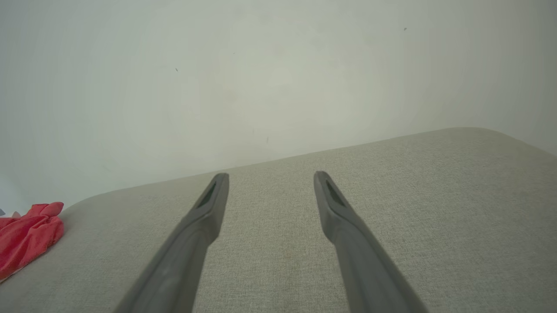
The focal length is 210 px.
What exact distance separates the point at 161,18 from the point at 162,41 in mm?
50

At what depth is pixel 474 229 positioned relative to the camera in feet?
0.697

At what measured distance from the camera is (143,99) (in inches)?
24.25

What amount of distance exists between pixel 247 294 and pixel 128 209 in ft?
1.147

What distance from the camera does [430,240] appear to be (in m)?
0.214

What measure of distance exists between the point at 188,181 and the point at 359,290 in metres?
0.483

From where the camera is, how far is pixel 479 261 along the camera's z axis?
0.607ft

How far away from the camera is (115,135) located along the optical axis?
0.680 metres

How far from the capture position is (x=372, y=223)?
249 mm

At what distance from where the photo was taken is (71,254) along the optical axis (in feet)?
1.100

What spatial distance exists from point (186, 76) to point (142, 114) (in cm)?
19.5

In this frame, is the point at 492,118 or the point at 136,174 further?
the point at 136,174

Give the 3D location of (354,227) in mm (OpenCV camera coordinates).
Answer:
(27, 20, 77)

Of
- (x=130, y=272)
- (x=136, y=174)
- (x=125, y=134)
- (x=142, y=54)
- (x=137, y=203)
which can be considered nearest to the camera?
(x=130, y=272)

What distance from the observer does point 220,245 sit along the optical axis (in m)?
0.272

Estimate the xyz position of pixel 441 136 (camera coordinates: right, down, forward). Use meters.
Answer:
(0.318, -0.071, 0.410)

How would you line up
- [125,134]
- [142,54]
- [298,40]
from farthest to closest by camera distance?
1. [125,134]
2. [142,54]
3. [298,40]

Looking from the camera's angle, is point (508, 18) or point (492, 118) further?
point (492, 118)

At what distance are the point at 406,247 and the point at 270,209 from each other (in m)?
0.175

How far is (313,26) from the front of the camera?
496 mm

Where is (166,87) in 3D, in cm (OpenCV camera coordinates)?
(-31.8, -24.2, 59.4)

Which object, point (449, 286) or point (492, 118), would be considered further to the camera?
point (492, 118)

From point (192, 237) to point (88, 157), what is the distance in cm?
92.1
